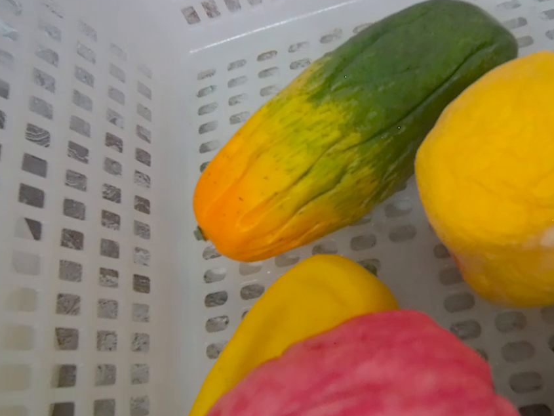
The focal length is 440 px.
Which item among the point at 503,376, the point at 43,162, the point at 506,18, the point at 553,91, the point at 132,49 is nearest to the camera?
the point at 553,91

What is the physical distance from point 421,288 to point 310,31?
128mm

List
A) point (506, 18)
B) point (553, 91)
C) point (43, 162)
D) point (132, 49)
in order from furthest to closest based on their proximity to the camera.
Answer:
point (132, 49) → point (506, 18) → point (43, 162) → point (553, 91)

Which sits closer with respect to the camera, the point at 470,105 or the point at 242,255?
the point at 470,105

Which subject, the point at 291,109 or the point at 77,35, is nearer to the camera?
the point at 291,109

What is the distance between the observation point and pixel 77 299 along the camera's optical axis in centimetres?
16.0

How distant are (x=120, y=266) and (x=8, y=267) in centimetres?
3.8

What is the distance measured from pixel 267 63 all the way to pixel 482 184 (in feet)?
0.467

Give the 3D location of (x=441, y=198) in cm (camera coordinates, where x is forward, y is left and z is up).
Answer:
(11.2, -4.4, 0.2)

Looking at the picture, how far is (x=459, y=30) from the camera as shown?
14.3 centimetres

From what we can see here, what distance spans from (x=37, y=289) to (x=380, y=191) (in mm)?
113

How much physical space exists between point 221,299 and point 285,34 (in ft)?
0.404

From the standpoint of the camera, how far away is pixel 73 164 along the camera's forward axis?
0.171 metres

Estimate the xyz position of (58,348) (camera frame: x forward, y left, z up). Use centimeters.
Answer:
(15.1, 6.6, -4.1)

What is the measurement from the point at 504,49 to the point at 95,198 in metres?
0.153

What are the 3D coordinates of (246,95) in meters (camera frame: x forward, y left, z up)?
(0.220, 0.012, 0.050)

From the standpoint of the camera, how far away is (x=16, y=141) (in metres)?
0.157

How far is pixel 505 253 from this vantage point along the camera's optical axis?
10.3cm

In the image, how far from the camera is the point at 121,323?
0.170 metres

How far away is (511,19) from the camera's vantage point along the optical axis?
18.3 cm

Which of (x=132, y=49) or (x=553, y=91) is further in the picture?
(x=132, y=49)

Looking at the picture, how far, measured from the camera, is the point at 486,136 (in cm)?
10.5

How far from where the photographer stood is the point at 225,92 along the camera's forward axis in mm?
225
